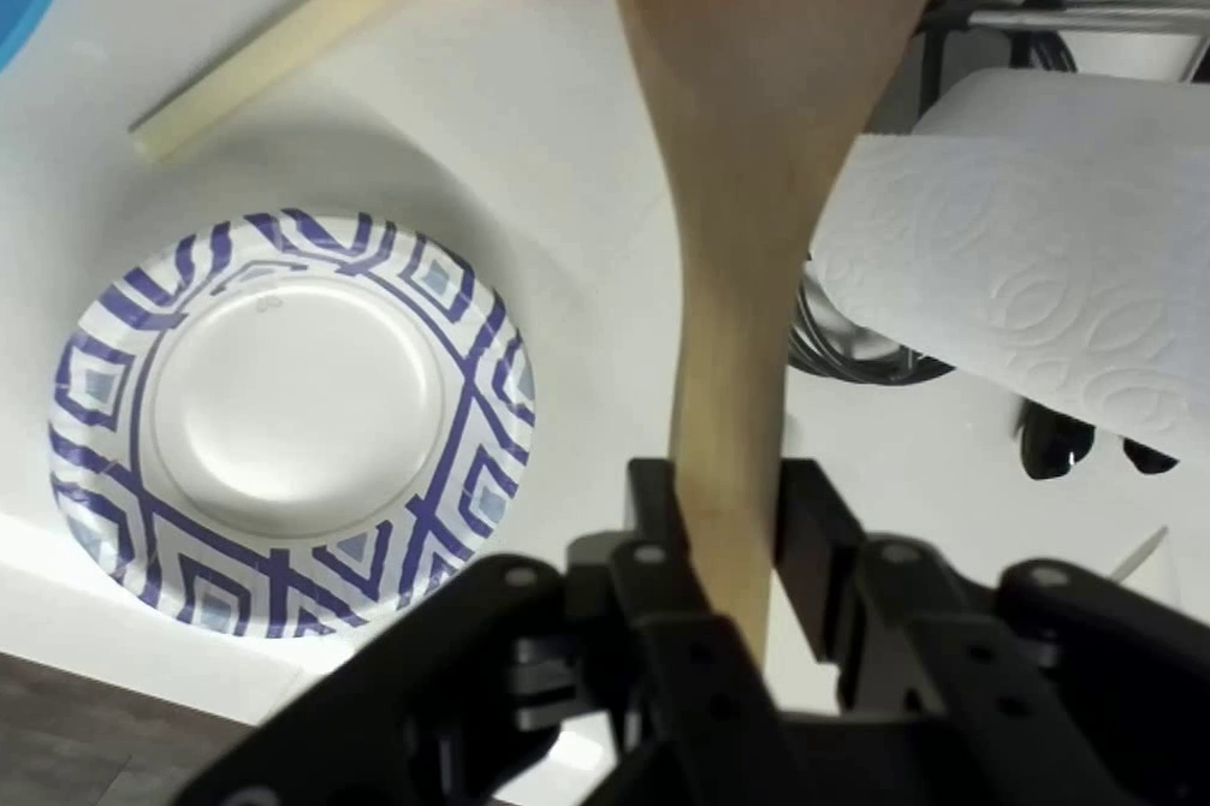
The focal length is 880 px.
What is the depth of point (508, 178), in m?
0.309
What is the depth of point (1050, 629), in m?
0.114
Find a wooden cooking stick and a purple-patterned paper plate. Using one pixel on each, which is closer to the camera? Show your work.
Wooden cooking stick: at (737, 277), depth ≈ 16.0 cm
Purple-patterned paper plate: at (292, 578), depth ≈ 31.6 cm
Depths: 16.0 < 31.6
Closer: wooden cooking stick
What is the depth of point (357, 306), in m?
0.303
